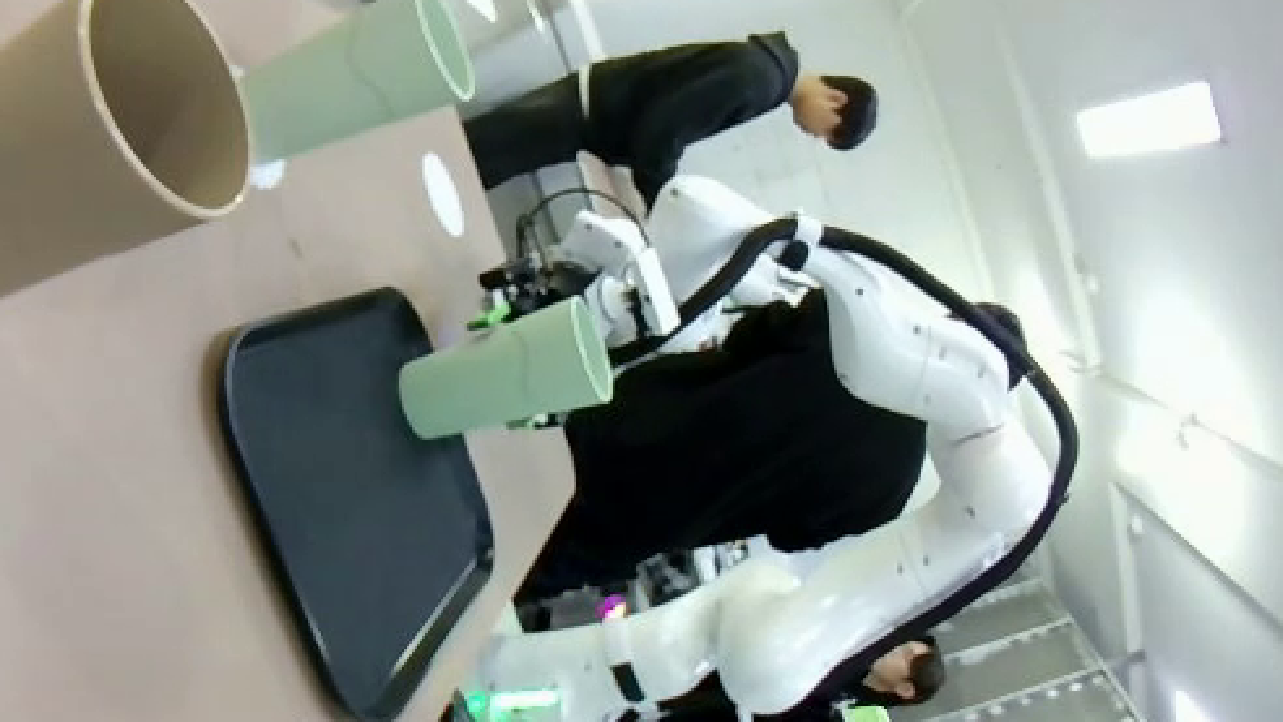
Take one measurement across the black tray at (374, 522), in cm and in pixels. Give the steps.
Real size ≈ 26.3 cm
Edges: (301, 313), (424, 670)
Apparent size = √((424 − 301)² + (670 − 313)²) = 378 px
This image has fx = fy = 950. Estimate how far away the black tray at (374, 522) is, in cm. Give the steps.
Distance = focal length × real size ÷ apparent size = 950 × 26.3 ÷ 378 = 66.1 cm
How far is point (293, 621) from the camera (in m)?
0.536
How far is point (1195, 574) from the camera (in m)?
3.126
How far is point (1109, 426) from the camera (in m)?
3.688
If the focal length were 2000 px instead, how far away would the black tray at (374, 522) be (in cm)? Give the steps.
Distance = focal length × real size ÷ apparent size = 2000 × 26.3 ÷ 378 = 139.2 cm
